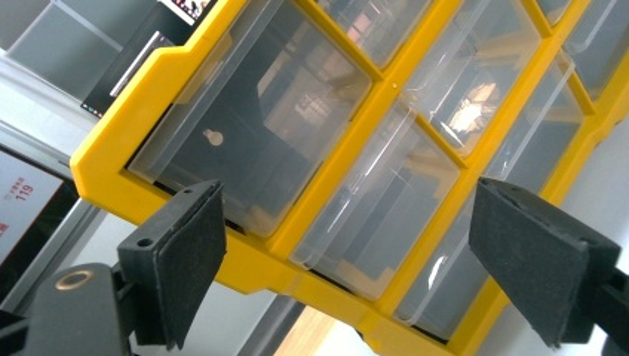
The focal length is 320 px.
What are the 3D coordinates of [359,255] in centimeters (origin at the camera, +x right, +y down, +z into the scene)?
(3.0, 5.1, 21.0)

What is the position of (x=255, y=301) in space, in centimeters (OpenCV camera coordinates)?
(-26.9, 57.9, 148.7)

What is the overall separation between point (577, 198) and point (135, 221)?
1.101 ft

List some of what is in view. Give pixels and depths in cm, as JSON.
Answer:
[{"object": "cabinet", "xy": [245, 260], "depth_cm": 16.5}]

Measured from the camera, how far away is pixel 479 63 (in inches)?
8.80

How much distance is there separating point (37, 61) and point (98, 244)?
93.9 centimetres

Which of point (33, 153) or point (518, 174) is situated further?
point (33, 153)

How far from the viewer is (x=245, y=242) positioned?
16.5 centimetres

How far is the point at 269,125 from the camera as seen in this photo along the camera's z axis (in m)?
0.170

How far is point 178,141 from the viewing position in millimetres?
144

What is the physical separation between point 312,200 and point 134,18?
6.004ft

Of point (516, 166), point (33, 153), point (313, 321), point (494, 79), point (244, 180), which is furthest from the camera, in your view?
point (33, 153)

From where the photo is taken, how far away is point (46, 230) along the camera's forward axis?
1.066 metres

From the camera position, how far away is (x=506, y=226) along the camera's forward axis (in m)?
0.081

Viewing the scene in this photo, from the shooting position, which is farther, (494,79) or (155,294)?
(494,79)

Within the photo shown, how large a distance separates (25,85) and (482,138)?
150.8 centimetres

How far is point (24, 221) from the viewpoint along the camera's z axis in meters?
1.036

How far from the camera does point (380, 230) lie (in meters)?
0.214
